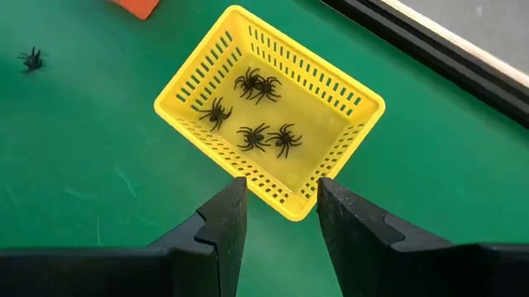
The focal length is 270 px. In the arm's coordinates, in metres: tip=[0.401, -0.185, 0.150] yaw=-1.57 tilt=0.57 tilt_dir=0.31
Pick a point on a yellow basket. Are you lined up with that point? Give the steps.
Yellow basket: pixel (362, 104)
Spot straight below the gripper: (304, 194)
Error right in the image ≈ 0.048 m
Error up in the image ≈ 0.071 m
Image right, in the arm's axes = (cos(yaw), sin(yaw)) = (cos(-1.57), sin(-1.57)) = (0.001, -1.000)
Image up, in the arm's axes = (-sin(yaw), cos(yaw)) = (1.000, 0.001)
Move = error right × image right + error up × image up = 0.048 × (0.001, -1.000) + 0.071 × (1.000, 0.001) = (0.071, -0.048) m
Target = tip + move = (0.401, -0.185) + (0.071, -0.048) = (0.472, -0.233) m
Distance to move = √(0.071² + (-0.048)²) = 0.086 m
Lined up (within 0.02 m)? 0.086 ≥ 0.02, so no
